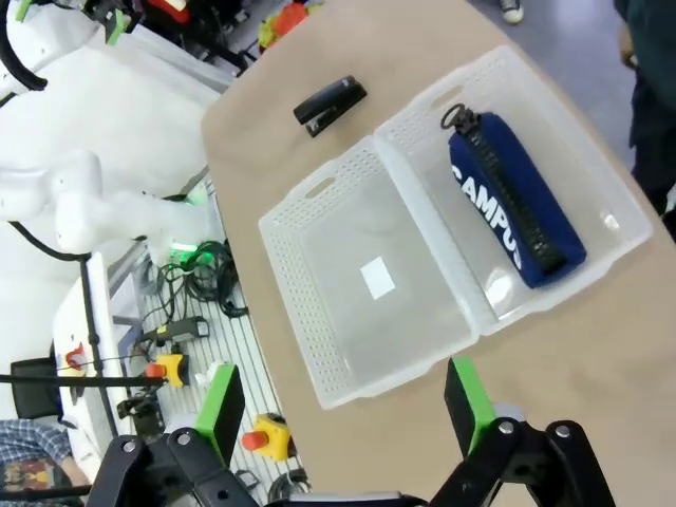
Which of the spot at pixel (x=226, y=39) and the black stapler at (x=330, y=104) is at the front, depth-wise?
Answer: The closer one is the black stapler at (x=330, y=104).
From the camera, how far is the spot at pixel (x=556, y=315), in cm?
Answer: It's 38.8 centimeters away.
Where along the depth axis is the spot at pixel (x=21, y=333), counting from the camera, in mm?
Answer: I'd say 1887 millimeters.
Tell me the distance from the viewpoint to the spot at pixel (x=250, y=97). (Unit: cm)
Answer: Its depth is about 74.3 centimeters.
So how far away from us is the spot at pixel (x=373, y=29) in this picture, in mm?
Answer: About 600 millimeters from the camera.
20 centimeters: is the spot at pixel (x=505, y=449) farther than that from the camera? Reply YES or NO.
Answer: NO
